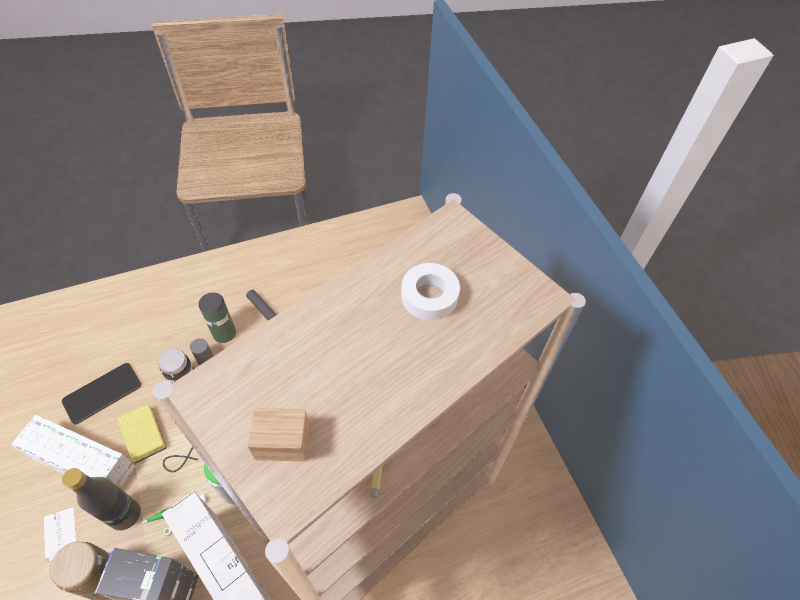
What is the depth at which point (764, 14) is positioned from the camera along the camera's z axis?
3582mm

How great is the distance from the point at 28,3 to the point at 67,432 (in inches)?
117.37

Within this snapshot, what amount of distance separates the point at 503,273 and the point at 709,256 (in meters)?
2.221

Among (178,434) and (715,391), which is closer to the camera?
(715,391)

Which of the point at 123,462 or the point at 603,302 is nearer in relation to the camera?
the point at 603,302

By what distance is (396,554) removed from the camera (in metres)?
1.106

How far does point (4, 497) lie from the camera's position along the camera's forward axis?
115.5cm

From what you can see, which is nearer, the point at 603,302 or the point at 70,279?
the point at 603,302

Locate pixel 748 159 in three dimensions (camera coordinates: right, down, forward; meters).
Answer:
(1.678, -0.677, 2.876)

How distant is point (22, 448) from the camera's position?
44.62 inches

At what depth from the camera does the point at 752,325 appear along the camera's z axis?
2349 millimetres

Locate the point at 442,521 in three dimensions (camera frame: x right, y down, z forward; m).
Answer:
(0.081, 0.423, 1.141)

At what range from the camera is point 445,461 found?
879 millimetres

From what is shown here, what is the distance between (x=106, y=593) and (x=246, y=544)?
25.8 cm

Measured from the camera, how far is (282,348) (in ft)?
2.012

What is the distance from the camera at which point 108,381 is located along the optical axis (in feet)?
4.221

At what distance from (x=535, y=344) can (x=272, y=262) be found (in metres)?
0.682
